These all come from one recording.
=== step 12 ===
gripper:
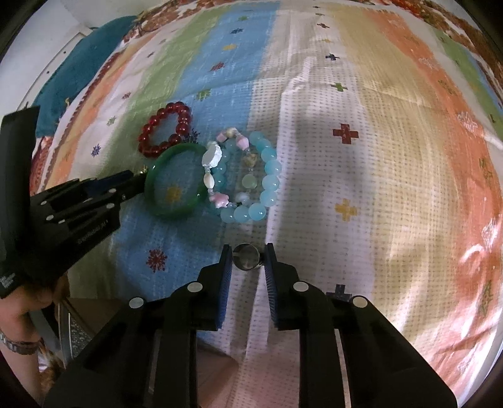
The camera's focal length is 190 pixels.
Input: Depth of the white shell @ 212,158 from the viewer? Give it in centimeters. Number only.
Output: 14
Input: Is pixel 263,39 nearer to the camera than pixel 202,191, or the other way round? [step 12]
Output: pixel 202,191
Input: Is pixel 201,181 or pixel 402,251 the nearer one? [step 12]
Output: pixel 402,251
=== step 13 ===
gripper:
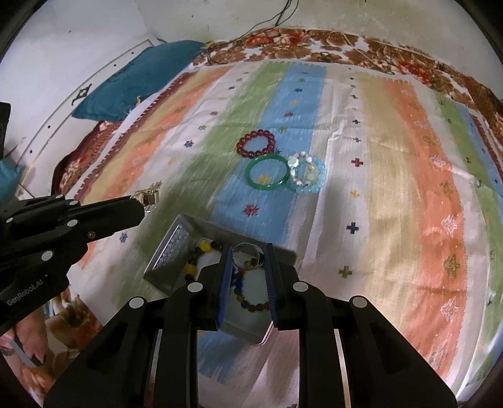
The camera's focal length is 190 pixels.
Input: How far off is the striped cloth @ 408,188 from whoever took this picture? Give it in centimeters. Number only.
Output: 23
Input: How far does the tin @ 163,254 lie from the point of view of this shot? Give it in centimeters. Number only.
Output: 20
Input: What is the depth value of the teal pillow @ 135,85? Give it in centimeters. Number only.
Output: 57
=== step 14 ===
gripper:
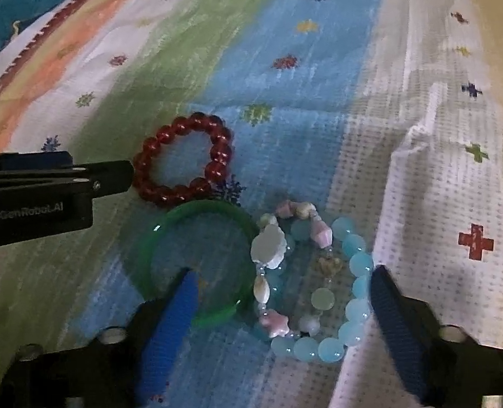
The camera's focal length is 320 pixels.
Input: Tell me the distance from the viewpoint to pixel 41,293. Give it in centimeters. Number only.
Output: 17
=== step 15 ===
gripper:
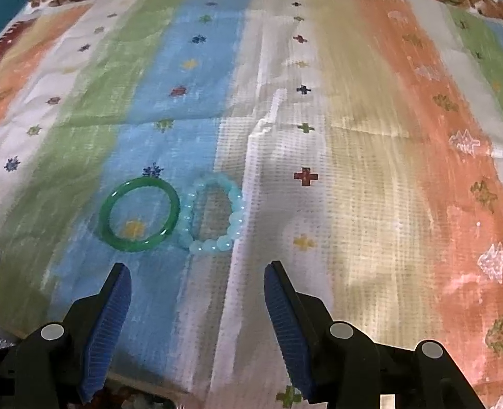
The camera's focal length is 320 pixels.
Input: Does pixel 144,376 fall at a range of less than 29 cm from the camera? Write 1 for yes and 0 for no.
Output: 1
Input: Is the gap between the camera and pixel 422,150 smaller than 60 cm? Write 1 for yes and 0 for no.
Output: 1
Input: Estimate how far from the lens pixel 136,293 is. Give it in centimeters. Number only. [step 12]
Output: 14
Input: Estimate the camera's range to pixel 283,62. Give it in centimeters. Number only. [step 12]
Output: 17
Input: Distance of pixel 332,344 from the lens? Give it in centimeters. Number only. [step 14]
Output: 12
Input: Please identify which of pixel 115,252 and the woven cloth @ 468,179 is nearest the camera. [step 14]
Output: woven cloth @ 468,179
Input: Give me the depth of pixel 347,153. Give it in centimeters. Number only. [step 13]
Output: 28
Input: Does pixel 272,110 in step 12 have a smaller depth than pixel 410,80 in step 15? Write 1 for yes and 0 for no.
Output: 1
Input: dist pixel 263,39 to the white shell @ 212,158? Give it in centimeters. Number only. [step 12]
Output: 21
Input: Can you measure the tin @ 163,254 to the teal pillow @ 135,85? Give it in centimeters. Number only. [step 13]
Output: 75
